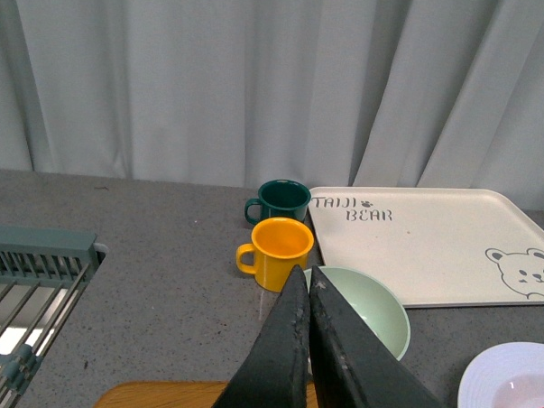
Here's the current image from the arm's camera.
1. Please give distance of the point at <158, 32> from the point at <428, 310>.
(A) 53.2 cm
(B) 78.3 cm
A
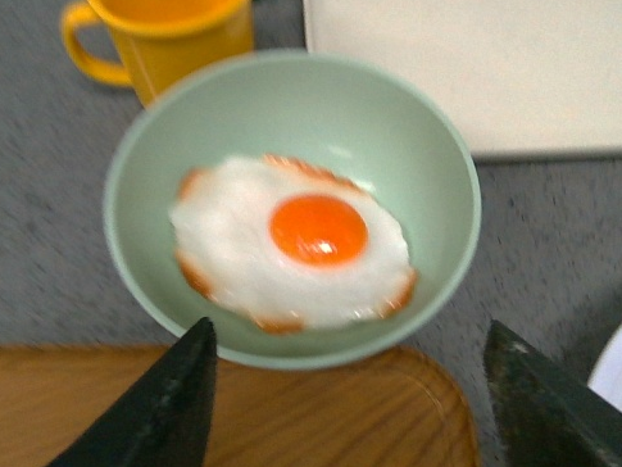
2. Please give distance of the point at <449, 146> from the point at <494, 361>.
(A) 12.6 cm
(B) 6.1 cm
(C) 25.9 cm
A
